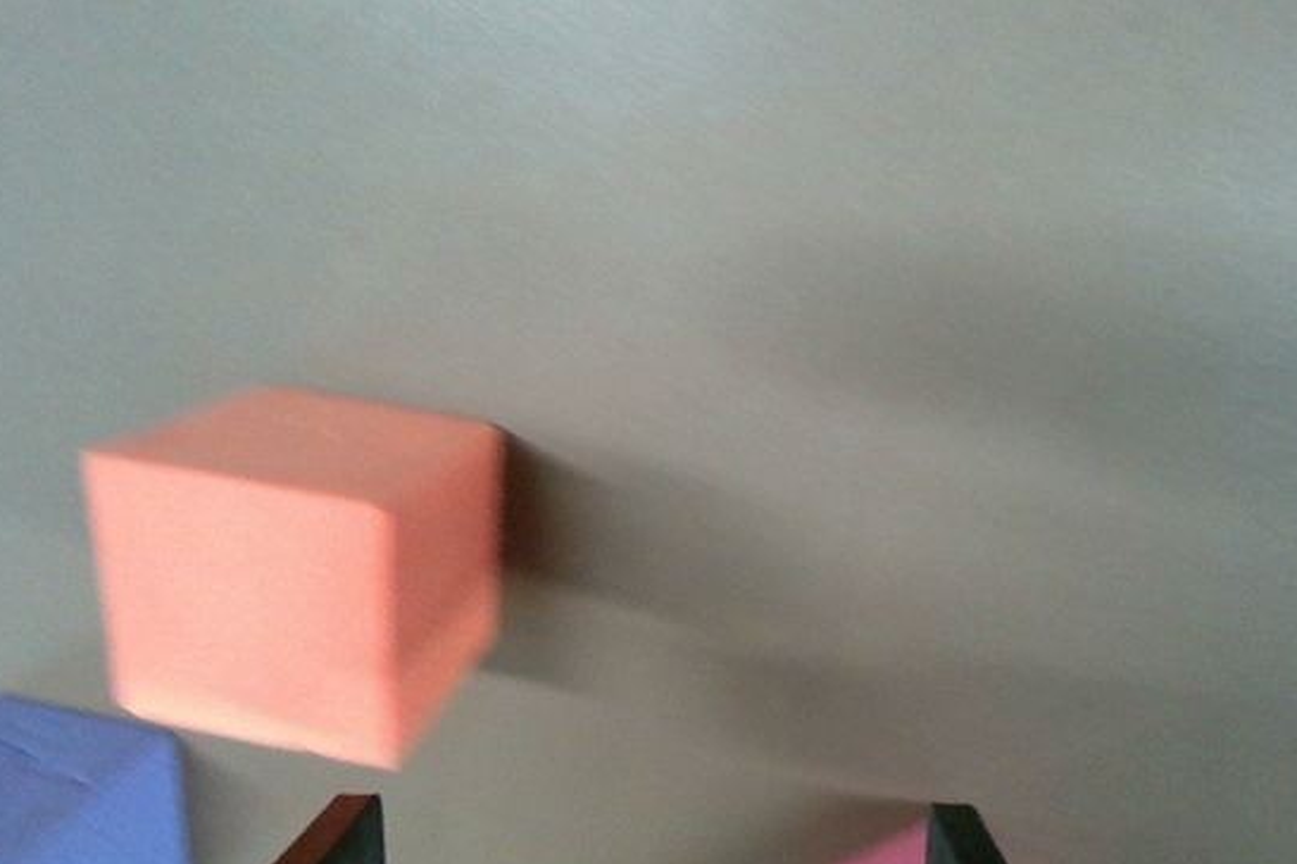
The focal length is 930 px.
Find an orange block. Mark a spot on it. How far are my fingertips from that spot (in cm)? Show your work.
Where the fingertips would meet: at (656, 849), depth ~ 16.4 cm
Orange block: at (293, 562), depth ~ 17.6 cm
Ahead = object depth - fingertip depth = 17.6 - 16.4 = 1.2 cm
Right of the fingertips ~ -7.0 cm
Down from the fingertips ~ -5.0 cm
Distance = sqrt(ahead**2 + right**2 + down**2) = sqrt(1.2**2 + (-7.0)**2 + (-5.0)**2) = 8.7 cm
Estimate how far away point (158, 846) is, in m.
0.28
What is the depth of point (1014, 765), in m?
0.23
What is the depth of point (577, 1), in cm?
18.9
